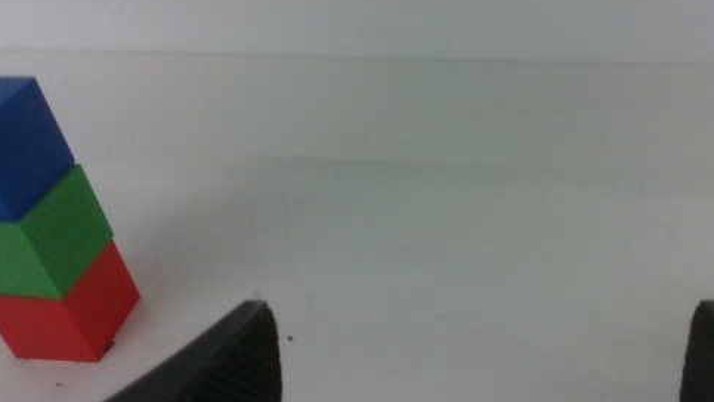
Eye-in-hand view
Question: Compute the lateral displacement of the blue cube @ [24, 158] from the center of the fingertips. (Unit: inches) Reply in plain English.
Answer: The TCP must translate sideways to align with the blue cube @ [24, 158], by 7.9 in to the left.

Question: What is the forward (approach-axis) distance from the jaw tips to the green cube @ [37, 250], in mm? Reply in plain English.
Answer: To be level with the green cube @ [37, 250], the gripper must still advance 187 mm.

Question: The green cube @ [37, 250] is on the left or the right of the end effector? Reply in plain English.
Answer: Horizontally, the green cube @ [37, 250] is offset from the gripper to the left.

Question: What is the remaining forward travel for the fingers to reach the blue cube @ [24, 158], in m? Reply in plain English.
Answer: In the pointing direction, the distance still to close between the jaws and the blue cube @ [24, 158] is 0.190 m.

